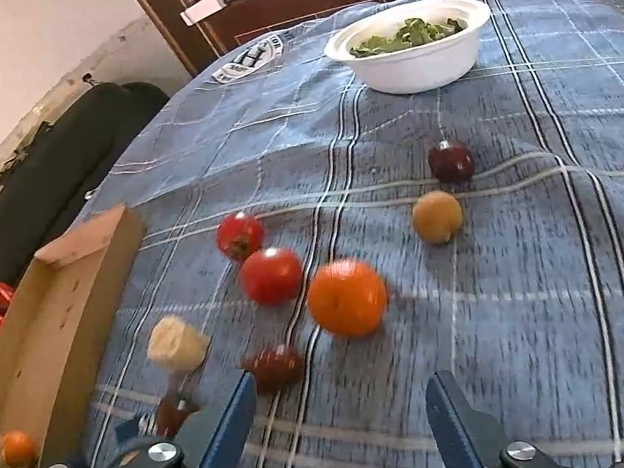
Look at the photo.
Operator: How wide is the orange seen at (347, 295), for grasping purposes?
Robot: about 3.6 cm
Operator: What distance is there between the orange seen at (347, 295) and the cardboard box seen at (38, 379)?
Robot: about 33.7 cm
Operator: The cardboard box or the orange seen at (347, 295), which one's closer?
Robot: the orange
